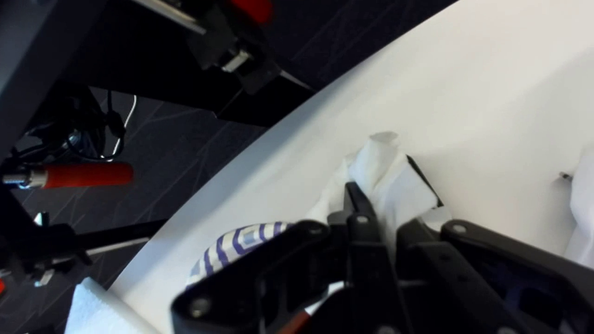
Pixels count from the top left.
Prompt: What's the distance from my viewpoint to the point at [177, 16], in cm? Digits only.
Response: 15.4

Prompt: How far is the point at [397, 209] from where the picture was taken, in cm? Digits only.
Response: 13.4

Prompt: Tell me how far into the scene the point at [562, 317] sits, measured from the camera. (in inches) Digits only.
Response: 3.6

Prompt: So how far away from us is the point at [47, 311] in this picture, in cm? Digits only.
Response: 141.3

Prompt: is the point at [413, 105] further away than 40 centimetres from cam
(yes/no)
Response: no

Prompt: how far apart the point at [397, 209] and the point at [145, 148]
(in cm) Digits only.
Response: 130.6

